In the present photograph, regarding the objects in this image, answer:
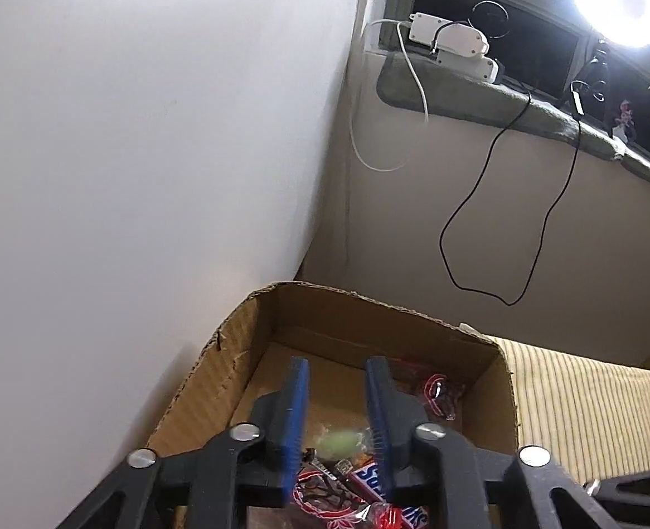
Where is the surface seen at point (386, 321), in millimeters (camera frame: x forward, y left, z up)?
(215, -39, -36)

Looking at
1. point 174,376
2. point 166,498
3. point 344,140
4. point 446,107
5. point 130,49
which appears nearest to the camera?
point 166,498

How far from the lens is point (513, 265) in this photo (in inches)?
21.95

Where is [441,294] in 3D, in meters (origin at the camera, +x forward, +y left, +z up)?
(0.623, -0.221, -0.055)

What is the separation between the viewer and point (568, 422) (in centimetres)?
21.3

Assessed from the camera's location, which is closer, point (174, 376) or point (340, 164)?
point (174, 376)

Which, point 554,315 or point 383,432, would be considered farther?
point 554,315

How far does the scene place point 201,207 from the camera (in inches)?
7.13

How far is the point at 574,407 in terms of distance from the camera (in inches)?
8.81

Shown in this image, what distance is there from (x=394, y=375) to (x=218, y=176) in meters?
0.176

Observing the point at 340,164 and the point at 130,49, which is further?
the point at 340,164

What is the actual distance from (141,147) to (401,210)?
1.548 ft

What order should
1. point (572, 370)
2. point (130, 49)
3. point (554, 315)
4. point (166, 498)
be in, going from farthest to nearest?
point (554, 315) > point (572, 370) > point (130, 49) > point (166, 498)

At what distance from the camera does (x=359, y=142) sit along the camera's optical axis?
50.0 cm

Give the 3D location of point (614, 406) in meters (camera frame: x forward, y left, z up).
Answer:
(0.224, -0.281, -0.135)

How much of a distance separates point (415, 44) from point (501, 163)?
9.19 inches

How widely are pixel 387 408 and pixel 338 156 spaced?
1.580 ft

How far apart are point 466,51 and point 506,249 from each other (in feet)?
1.109

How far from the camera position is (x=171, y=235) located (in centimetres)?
15.8

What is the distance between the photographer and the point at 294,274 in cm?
49.6

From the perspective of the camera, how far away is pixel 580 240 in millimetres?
495

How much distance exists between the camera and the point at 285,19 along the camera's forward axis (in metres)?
0.202

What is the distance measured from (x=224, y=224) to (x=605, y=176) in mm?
581
